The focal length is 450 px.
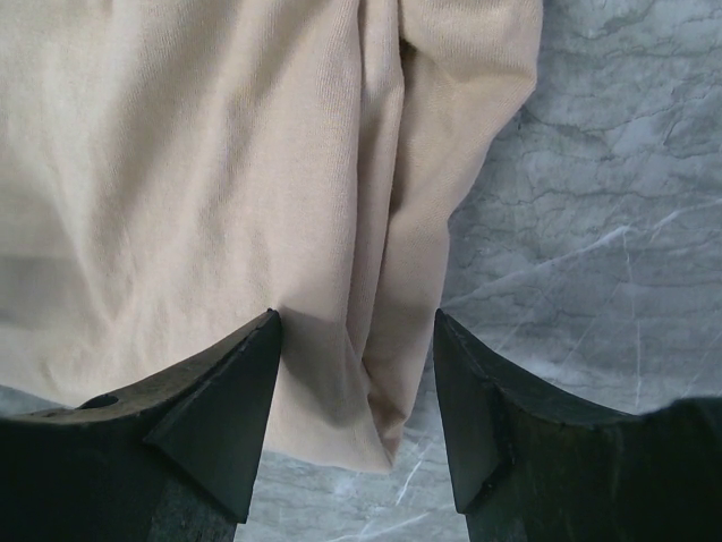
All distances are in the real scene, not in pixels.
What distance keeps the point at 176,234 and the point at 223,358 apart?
0.084 metres

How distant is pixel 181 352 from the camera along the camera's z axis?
185 millimetres

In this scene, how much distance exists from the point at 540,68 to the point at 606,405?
0.404 feet

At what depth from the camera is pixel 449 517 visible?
0.206 metres

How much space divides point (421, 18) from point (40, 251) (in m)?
0.179

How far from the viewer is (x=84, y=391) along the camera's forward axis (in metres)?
0.206

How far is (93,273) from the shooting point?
0.185 metres

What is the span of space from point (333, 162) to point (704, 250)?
120 mm

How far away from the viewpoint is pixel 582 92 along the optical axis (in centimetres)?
13.4

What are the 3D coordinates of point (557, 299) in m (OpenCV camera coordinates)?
(0.070, 0.010, 0.157)

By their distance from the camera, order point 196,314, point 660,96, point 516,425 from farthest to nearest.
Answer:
1. point 196,314
2. point 660,96
3. point 516,425

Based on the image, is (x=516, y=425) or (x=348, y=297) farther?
(x=348, y=297)

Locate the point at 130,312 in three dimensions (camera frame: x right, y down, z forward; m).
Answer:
(-0.097, 0.017, 0.189)

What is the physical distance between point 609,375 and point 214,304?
0.150 m

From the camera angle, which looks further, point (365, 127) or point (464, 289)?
point (464, 289)

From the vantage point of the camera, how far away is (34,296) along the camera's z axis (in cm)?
19.9

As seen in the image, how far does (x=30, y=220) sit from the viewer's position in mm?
186

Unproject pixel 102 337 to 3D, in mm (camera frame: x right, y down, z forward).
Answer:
(-114, 29, 198)

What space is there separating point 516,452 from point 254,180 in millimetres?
119

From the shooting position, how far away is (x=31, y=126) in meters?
0.170

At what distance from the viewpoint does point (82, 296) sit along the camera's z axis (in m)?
0.194

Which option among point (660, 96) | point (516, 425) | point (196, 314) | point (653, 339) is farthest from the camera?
point (196, 314)

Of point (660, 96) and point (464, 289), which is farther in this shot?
point (464, 289)
